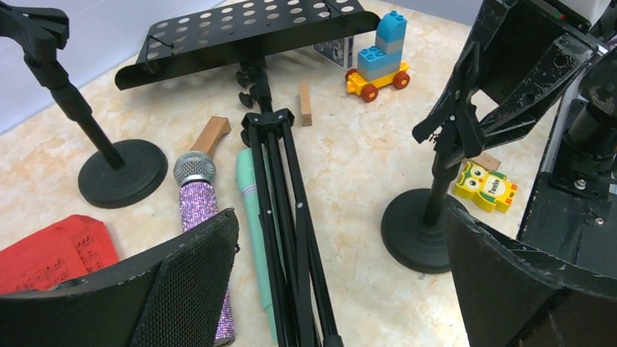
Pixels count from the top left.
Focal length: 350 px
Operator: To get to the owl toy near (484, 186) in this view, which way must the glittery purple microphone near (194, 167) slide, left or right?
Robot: right
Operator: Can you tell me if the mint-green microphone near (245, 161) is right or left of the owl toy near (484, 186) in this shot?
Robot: left
